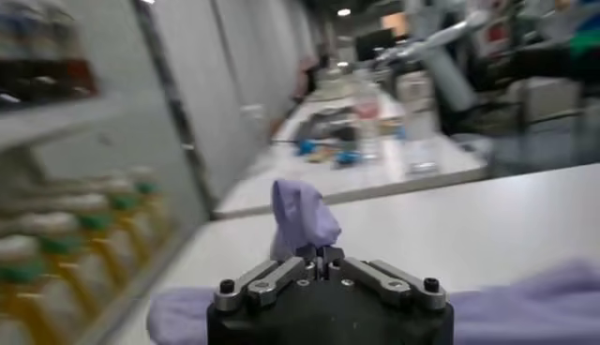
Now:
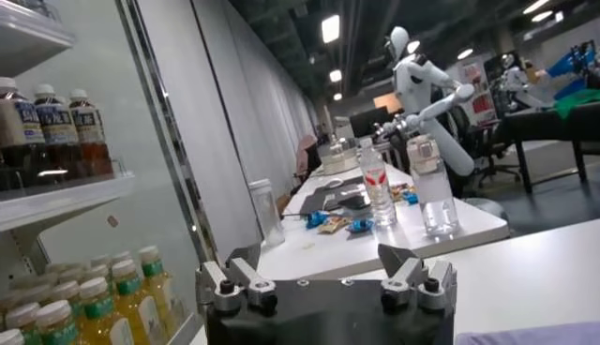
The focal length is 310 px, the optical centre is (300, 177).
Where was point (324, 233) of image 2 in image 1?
[312, 162]
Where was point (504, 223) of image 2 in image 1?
[485, 164]
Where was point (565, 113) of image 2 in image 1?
[578, 52]
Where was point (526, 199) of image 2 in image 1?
[517, 138]
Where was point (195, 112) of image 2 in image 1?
[186, 23]
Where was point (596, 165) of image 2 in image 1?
[597, 107]
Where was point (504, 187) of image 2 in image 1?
[499, 125]
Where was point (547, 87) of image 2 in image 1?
[574, 16]
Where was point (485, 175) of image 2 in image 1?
[483, 111]
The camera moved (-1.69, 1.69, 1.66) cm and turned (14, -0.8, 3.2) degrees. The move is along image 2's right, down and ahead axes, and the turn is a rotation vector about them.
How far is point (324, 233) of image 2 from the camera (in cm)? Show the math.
Same point in image 1: (312, 162)
Lens distortion: small
Corrected for the turn = (312, 162) rotated by (-14, 0.8, -3.2) degrees = (318, 238)
Parallax in x = 318 − 324 = -6 px, too small to triangulate
Depth by eye ≈ 87.7 cm
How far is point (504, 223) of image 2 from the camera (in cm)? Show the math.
Same point in image 1: (485, 164)
Lens distortion: small
Corrected for the turn = (485, 164) rotated by (-14, 0.8, -3.2) degrees = (495, 230)
Parallax in x = 495 − 504 = -9 px, too small to triangulate
Depth by eye ≈ 58.4 cm
